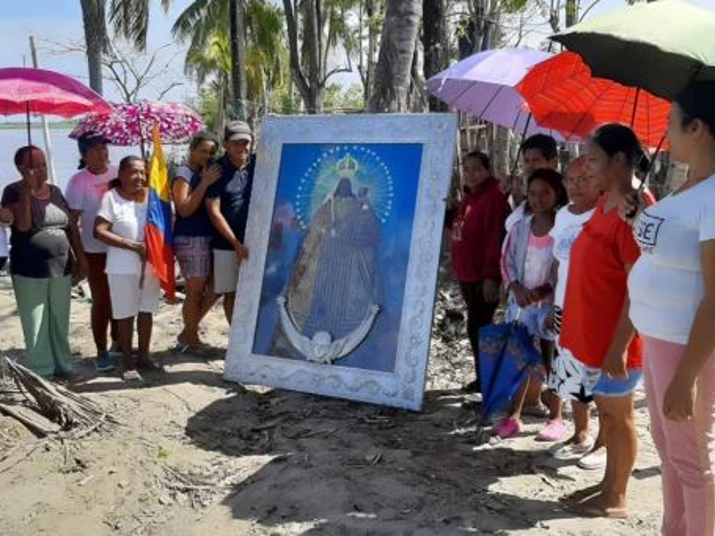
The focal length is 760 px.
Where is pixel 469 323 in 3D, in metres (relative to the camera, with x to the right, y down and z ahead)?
(0.70, 0.34, 4.80)

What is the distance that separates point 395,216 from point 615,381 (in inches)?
67.0

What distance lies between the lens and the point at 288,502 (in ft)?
11.1

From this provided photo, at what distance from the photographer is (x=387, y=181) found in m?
4.42

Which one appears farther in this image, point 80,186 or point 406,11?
point 406,11

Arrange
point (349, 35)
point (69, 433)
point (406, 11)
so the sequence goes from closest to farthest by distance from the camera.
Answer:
point (69, 433), point (406, 11), point (349, 35)

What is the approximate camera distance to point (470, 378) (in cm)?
522

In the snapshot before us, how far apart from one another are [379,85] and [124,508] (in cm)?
386

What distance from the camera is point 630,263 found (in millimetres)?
2988

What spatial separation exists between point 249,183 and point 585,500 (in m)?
2.89

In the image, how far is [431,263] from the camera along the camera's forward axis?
4.25m

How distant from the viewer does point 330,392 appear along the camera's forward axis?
443 centimetres

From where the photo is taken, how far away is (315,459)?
3752 millimetres

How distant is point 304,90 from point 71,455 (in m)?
15.4

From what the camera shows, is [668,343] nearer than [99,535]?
Yes

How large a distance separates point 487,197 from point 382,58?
2064 millimetres

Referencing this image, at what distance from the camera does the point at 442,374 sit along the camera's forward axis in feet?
17.3

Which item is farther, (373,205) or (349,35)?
(349,35)

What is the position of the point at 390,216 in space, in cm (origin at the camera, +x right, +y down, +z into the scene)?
(19, -30, 441)

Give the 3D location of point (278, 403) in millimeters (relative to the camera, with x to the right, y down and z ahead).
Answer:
(-477, 820, 4610)

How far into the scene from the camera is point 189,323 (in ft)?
18.2

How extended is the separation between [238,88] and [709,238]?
14249 millimetres

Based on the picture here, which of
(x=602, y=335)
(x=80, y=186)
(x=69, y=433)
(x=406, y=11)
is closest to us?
(x=602, y=335)
